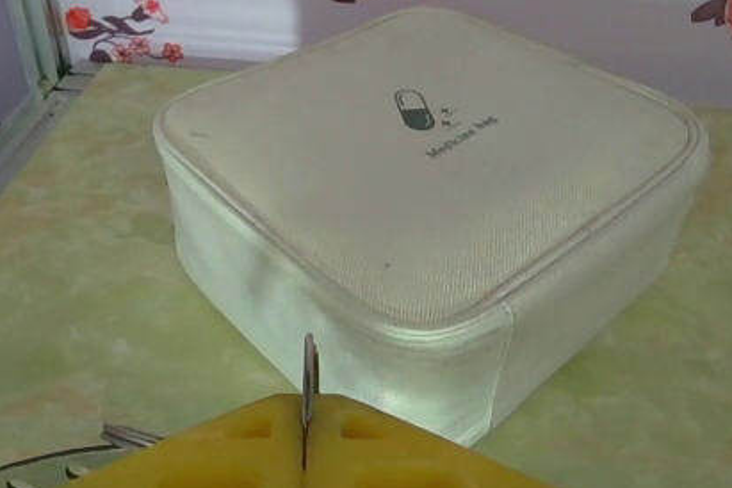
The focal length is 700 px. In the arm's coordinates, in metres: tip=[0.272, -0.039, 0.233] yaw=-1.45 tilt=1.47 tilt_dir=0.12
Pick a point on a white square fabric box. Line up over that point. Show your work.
White square fabric box: at (439, 189)
Going straight down, the gripper lands: below the picture
Gap right in the picture ≈ 0.065 m
Gap up in the picture ≈ 0.212 m
Picture right, in the arm's axes = (cos(yaw), sin(yaw)) = (cos(-1.45), sin(-1.45)) = (0.121, -0.993)
Picture up, in the arm's axes = (-sin(yaw), cos(yaw)) = (0.993, 0.121)
Move = gap right × picture right + gap up × picture up = 0.065 × (0.121, -0.993) + 0.212 × (0.993, 0.121) = (0.218, -0.039) m
Goal = tip + move = (0.272, -0.039) + (0.218, -0.039) = (0.490, -0.078) m
Distance to move = √(0.218² + (-0.039)²) = 0.221 m
Lined up before the move (within 0.02 m)? 0.221 ≥ 0.02, so no
